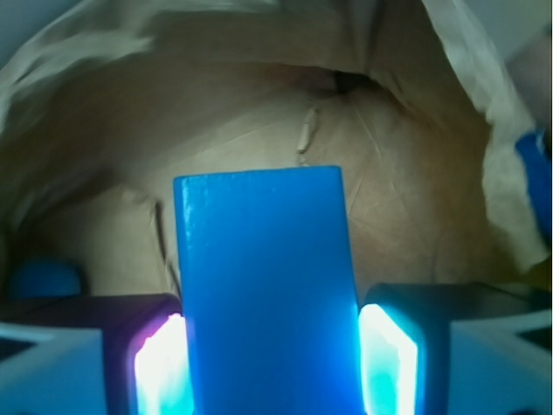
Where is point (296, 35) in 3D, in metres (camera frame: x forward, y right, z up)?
(0.122, 0.015, 0.077)

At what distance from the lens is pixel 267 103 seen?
0.620ft

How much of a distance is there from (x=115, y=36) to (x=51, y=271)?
0.465 ft

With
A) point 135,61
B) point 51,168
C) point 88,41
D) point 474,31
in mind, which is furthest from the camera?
point 51,168

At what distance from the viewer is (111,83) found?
134mm

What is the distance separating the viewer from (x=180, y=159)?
18.7 centimetres

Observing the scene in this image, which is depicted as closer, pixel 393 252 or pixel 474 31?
pixel 474 31

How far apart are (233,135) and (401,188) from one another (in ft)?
0.380

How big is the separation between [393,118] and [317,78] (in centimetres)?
5.7

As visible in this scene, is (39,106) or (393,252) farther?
(393,252)

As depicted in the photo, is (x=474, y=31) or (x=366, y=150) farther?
(x=366, y=150)

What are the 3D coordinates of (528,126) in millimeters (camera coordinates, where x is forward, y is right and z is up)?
(82, 84, 27)

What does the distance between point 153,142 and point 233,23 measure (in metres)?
0.095

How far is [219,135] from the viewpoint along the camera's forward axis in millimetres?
188

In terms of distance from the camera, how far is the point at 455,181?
18.5cm

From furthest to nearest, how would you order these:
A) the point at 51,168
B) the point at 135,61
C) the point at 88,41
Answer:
the point at 51,168 → the point at 135,61 → the point at 88,41

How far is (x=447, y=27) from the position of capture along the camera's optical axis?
0.072 metres

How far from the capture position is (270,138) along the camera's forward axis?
188 mm

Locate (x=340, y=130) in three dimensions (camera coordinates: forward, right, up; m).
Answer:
(0.188, 0.051, 0.054)

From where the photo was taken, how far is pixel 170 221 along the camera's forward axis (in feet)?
0.599

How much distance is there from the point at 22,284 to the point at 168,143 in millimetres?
123

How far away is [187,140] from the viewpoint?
0.615 ft

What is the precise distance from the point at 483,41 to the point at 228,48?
11.2cm
